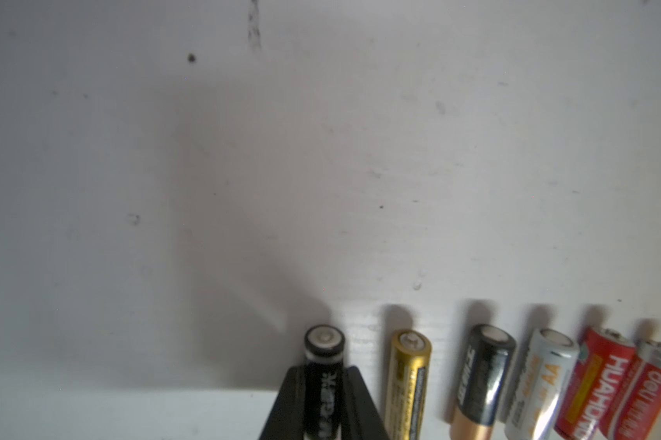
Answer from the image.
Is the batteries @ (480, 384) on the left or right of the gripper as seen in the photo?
right
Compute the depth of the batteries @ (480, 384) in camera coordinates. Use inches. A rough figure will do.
4
